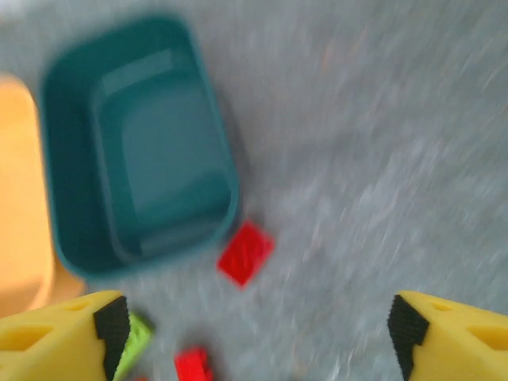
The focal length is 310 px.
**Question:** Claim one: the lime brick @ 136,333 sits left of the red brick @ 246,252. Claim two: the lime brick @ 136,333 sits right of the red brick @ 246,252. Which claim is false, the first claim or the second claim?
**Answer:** The second claim.

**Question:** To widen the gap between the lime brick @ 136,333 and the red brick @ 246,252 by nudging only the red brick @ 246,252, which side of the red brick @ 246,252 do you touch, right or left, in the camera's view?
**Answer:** Left.

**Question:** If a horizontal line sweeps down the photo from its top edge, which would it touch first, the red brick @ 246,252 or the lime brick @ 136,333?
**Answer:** The red brick.

